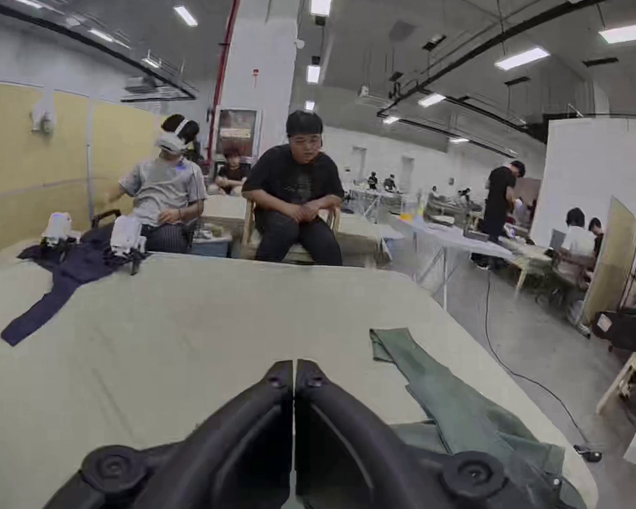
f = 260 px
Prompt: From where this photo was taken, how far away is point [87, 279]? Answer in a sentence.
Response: Looking through the camera, point [87, 279] is about 68.8 cm away.

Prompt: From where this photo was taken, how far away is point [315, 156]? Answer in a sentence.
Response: Looking through the camera, point [315, 156] is about 148.4 cm away.

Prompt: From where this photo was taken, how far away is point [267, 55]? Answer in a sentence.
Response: Looking through the camera, point [267, 55] is about 327.9 cm away.

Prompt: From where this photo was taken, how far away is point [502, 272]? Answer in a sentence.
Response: Looking through the camera, point [502, 272] is about 322.4 cm away.

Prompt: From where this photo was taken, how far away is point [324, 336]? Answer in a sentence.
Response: Looking through the camera, point [324, 336] is about 65.3 cm away.

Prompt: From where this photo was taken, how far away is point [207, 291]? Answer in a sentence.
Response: Looking through the camera, point [207, 291] is about 78.1 cm away.

